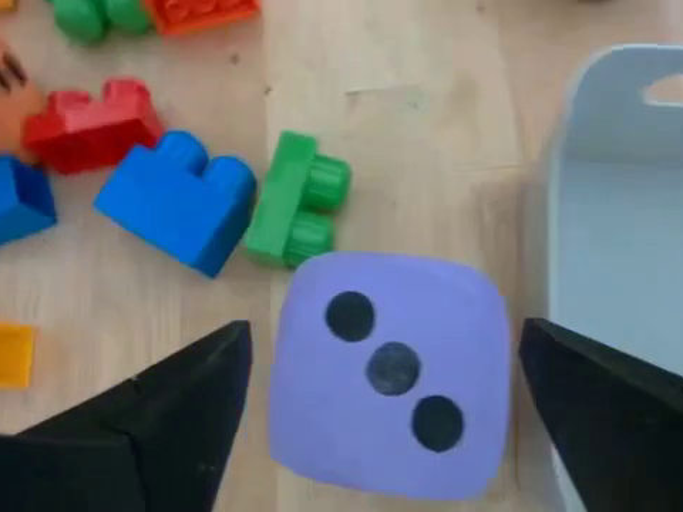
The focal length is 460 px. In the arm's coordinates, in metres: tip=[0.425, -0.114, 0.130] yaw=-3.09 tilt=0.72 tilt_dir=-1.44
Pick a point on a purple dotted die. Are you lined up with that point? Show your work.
Purple dotted die: at (390, 397)
Where the gripper would land if lowered straight down: (382, 362)
Error right in the picture ≈ 0.002 m
Error up in the picture ≈ -0.011 m
Picture right, in the arm's axes = (cos(yaw), sin(yaw)) = (cos(-3.09), sin(-3.09)) = (-0.999, -0.052)
Picture up, in the arm's axes = (-sin(yaw), cos(yaw)) = (0.052, -0.999)
Move = error right × picture right + error up × picture up = 0.002 × (-0.999, -0.052) + (-0.011) × (0.052, -0.999) = (-0.003, 0.011) m
Target = tip + move = (0.425, -0.114) + (-0.003, 0.011) = (0.422, -0.103) m
Distance to move = √((-0.003)² + 0.011²) = 0.011 m
Lined up (within 0.02 m)? 0.011 < 0.02, so yes
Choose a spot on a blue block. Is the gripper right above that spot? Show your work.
Blue block: at (175, 196)
Where the gripper would land if lowered straight down: (382, 362)
Error right in the picture ≈ -0.097 m
Error up in the picture ≈ 0.085 m
Picture right, in the arm's axes = (cos(yaw), sin(yaw)) = (cos(-3.09), sin(-3.09)) = (-0.999, -0.052)
Picture up, in the arm's axes = (-sin(yaw), cos(yaw)) = (0.052, -0.999)
Move = error right × picture right + error up × picture up = -0.097 × (-0.999, -0.052) + 0.085 × (0.052, -0.999) = (0.101, -0.080) m
Target = tip + move = (0.425, -0.114) + (0.101, -0.080) = (0.526, -0.194) m
Distance to move = √(0.101² + (-0.080)²) = 0.129 m
Lined up (within 0.02 m)? 0.129 ≥ 0.02, so no
